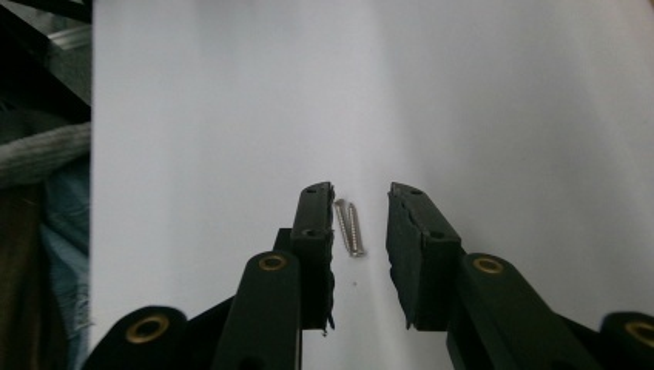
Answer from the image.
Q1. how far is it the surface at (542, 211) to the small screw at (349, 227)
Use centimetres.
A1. Looks like 8 cm.

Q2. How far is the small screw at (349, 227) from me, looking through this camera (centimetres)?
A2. It's about 15 cm away.

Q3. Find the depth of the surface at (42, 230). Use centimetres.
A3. Somewhere near 27 cm.

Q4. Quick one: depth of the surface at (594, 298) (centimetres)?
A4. The surface at (594, 298) sits about 13 cm away.

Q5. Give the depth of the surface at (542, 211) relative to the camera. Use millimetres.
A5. About 140 mm.

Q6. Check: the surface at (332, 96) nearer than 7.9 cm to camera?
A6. No

